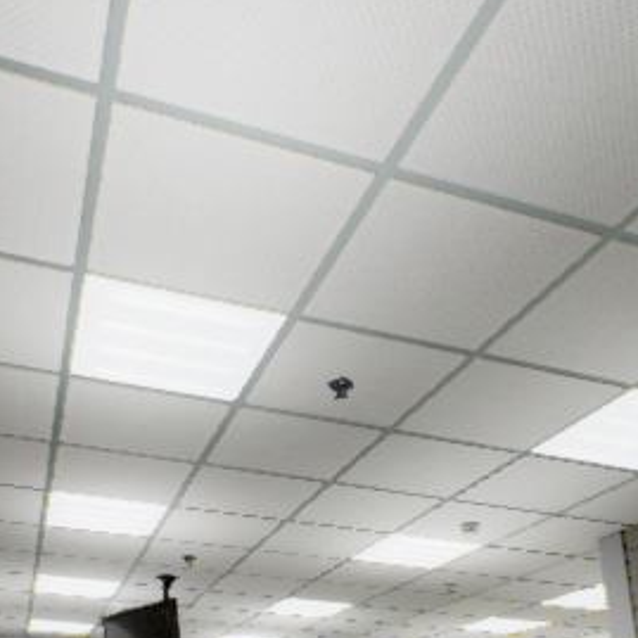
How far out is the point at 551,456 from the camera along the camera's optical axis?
5.18m

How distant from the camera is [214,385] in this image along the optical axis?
14.1 feet

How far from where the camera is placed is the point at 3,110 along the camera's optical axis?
8.81 feet

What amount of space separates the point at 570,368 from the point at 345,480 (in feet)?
6.62

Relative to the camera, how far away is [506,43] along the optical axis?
2.52m

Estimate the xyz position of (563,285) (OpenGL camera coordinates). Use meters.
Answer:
(1.07, 0.10, -3.53)

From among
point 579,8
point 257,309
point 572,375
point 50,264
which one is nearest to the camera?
point 579,8

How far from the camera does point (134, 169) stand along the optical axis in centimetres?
292

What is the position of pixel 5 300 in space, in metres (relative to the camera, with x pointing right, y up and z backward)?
(-1.48, 0.06, -3.59)

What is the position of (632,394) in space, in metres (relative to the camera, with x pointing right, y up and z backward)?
(1.76, -0.47, -4.40)

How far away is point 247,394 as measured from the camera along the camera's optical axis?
441 cm

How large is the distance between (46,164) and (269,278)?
1.04 metres

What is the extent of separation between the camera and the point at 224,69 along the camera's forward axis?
8.44ft

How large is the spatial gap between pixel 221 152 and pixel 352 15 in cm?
67

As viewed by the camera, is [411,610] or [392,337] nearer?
[392,337]

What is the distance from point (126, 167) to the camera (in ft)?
9.53

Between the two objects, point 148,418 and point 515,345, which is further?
point 148,418

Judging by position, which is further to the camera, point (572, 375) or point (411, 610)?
point (411, 610)

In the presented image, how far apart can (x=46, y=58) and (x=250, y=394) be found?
2.28 meters

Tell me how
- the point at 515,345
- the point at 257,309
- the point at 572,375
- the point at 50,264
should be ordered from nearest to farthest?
the point at 50,264, the point at 257,309, the point at 515,345, the point at 572,375

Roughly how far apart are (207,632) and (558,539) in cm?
656

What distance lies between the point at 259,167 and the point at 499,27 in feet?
2.98

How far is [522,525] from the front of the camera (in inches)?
253
